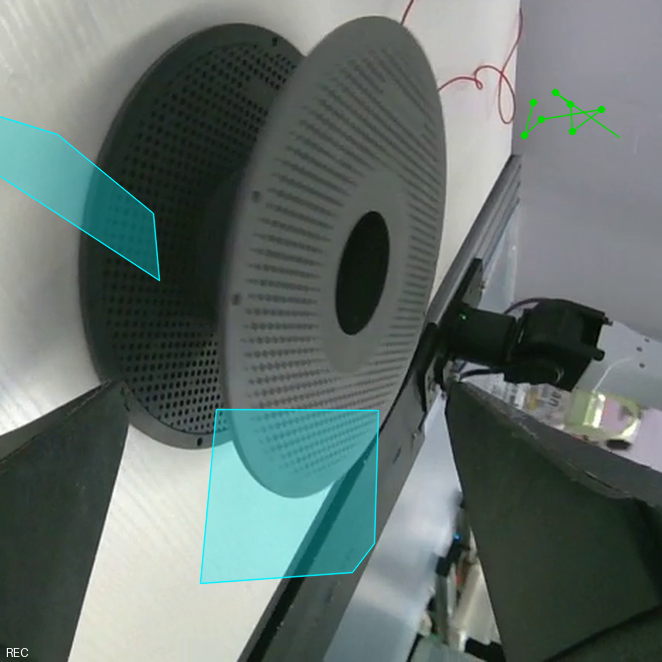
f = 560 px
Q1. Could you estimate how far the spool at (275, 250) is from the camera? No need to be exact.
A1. Approximately 18 centimeters

